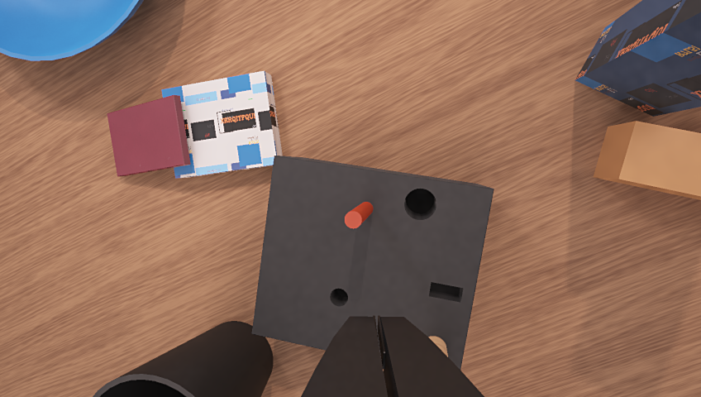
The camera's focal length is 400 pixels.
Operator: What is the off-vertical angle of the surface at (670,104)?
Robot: Approx. 0 degrees
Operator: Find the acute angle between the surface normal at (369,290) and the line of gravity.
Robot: Approx. 0 degrees
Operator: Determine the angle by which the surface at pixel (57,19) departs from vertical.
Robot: Approx. 62 degrees
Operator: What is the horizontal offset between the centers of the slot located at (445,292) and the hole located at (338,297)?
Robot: Approx. 6.1 cm
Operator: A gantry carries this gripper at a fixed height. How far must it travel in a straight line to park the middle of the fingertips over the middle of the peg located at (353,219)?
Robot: Approx. 2.9 cm
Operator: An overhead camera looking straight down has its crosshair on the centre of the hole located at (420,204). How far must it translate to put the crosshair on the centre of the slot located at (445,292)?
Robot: Approx. 5.1 cm
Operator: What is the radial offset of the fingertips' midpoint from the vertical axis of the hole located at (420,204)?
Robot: Approx. 3.1 cm
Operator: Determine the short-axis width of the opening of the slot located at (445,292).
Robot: Approx. 0.8 cm
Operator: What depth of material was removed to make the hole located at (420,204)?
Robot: Approx. 3.1 cm
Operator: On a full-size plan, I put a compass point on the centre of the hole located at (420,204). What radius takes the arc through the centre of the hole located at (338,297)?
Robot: Approx. 7.1 cm
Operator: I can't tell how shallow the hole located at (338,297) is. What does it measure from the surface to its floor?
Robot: Approx. 1.8 cm
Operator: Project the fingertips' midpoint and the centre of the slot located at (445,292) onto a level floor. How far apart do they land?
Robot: Approx. 3.6 cm
